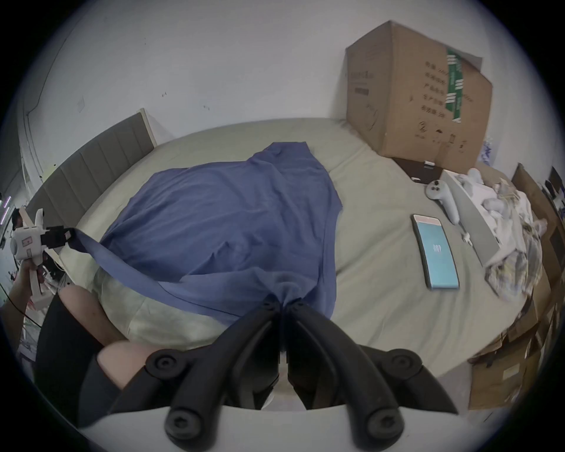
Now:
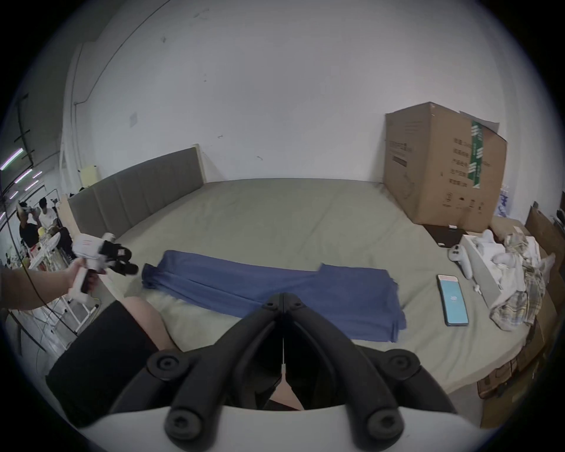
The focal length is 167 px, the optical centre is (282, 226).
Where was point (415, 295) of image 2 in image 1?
[381, 240]
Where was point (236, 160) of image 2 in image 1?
[183, 115]
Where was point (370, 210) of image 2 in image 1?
[326, 142]
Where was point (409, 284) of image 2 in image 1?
[372, 225]
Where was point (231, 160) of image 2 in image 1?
[177, 117]
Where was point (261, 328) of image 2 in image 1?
on the gripper
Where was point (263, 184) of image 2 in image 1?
[211, 133]
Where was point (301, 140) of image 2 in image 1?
[249, 82]
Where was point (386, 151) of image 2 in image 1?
[348, 85]
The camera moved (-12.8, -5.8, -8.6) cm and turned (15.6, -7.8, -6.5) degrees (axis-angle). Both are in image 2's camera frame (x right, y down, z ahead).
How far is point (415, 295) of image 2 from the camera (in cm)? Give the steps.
In image 1: (381, 240)
Lens distortion: too large to triangulate
Estimated depth ≈ 29.7 cm
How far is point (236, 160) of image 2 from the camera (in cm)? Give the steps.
In image 1: (183, 115)
Lens distortion: too large to triangulate
Estimated depth ≈ 128.5 cm
